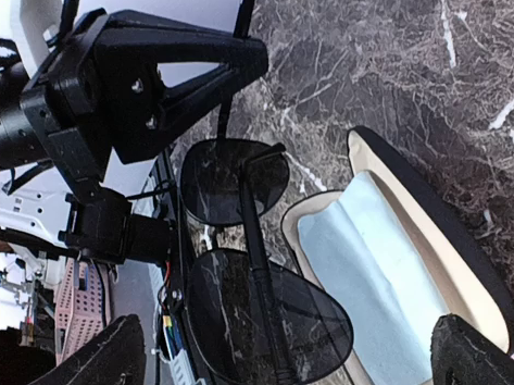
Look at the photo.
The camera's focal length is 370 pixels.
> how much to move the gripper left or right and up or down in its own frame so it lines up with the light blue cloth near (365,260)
49 millimeters right and 71 millimeters down
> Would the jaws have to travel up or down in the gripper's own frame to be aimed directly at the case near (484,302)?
down
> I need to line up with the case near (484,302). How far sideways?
81 millimeters right
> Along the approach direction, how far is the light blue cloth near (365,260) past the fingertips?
about 112 millimeters
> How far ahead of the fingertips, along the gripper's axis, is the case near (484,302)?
about 29 millimeters
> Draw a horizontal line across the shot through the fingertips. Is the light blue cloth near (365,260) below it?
no
